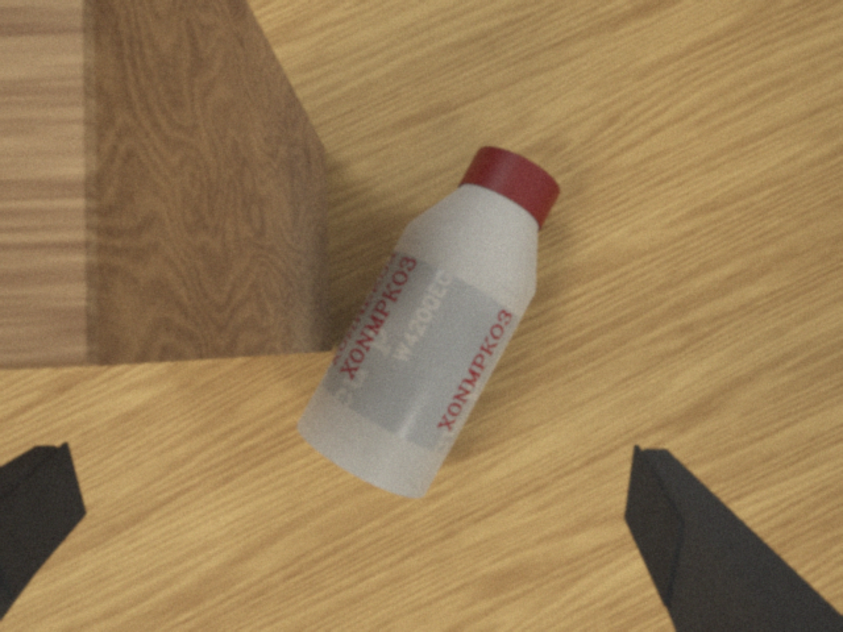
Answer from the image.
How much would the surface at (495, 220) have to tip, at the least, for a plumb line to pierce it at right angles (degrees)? 26
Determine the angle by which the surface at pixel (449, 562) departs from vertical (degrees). 90
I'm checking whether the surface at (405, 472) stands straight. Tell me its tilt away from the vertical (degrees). 56
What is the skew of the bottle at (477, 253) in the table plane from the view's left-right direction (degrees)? 61
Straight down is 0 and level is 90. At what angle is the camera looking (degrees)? 3
